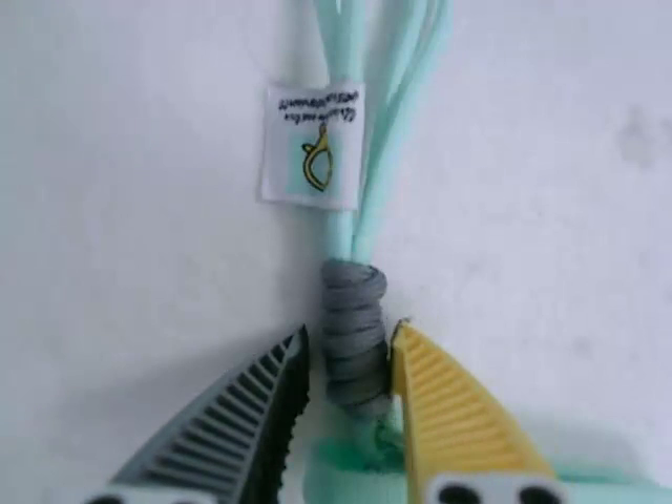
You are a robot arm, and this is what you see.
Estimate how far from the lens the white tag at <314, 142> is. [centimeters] 13.1 cm.
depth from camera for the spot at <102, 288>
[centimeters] 11.9 cm.
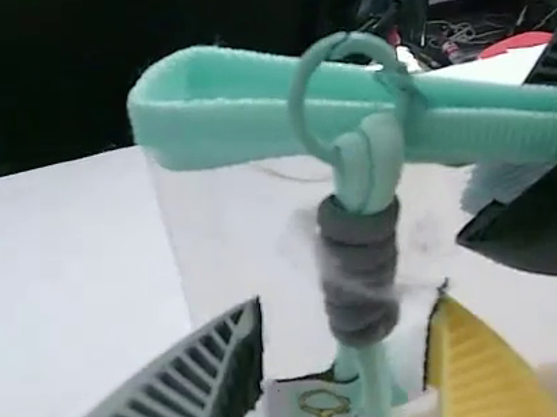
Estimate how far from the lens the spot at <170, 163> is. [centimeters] 12.5 cm.
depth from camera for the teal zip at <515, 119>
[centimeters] 12.6 cm.
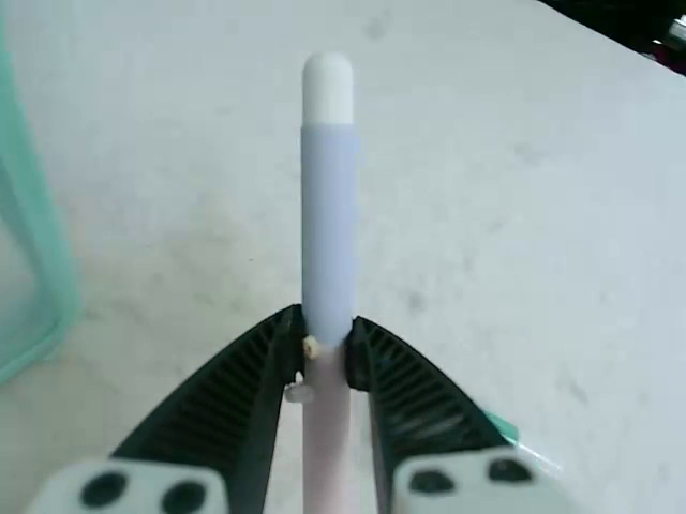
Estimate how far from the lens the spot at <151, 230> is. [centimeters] 24.2 cm.
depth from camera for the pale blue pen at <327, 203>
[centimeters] 11.0 cm.
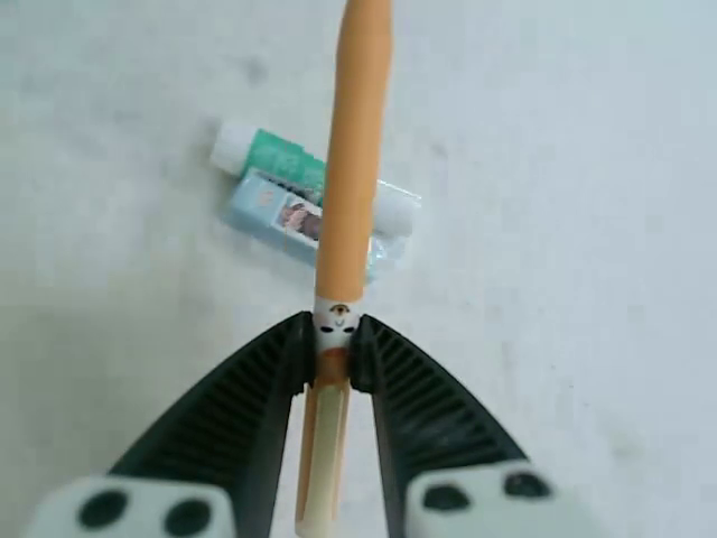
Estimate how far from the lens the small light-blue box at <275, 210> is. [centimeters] 18.5 cm.
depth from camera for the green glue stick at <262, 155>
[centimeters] 19.1 cm.
